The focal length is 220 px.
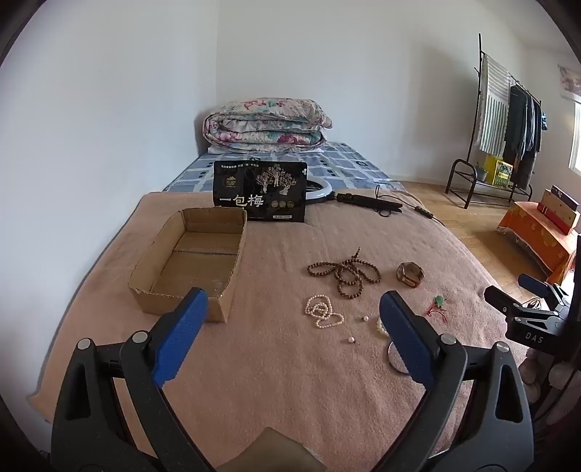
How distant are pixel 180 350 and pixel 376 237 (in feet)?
1.714

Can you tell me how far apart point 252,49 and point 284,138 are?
85.6cm

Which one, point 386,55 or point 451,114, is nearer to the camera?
point 386,55

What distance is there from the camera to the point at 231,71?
1337 mm

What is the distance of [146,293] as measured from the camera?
269mm

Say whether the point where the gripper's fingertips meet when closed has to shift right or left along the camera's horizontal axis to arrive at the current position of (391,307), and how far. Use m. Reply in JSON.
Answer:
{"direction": "right", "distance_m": 0.048}

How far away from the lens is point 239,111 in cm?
108.4

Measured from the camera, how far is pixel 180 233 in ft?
1.579

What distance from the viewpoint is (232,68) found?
52.13 inches

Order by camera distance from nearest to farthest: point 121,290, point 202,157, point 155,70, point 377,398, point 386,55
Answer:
point 377,398, point 121,290, point 155,70, point 202,157, point 386,55

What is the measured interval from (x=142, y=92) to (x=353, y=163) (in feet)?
3.484

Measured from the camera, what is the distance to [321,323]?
32.0 cm

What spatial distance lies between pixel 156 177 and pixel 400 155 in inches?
76.20

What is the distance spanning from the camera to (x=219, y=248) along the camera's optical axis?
0.459 metres

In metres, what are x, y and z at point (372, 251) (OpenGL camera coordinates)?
(0.182, -0.050, -0.480)

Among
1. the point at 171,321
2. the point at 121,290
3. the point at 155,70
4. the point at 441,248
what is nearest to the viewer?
the point at 171,321

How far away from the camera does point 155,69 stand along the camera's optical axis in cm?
54.9

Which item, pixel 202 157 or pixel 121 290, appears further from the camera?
pixel 202 157

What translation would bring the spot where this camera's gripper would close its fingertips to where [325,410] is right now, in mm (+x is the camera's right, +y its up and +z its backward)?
(42, -188, -73)

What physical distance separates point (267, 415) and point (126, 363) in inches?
9.08

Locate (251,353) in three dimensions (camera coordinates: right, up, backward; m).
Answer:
(-0.055, -0.173, -0.272)

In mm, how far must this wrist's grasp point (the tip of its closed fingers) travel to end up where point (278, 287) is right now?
262

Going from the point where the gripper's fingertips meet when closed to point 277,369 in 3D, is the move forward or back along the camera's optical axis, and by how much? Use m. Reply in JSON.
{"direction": "forward", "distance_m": 0.124}

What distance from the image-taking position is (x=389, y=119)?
1.630m

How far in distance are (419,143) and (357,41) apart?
1093 millimetres

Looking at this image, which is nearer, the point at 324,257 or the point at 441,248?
the point at 324,257

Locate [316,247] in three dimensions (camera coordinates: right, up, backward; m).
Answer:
(0.056, -0.041, -0.487)
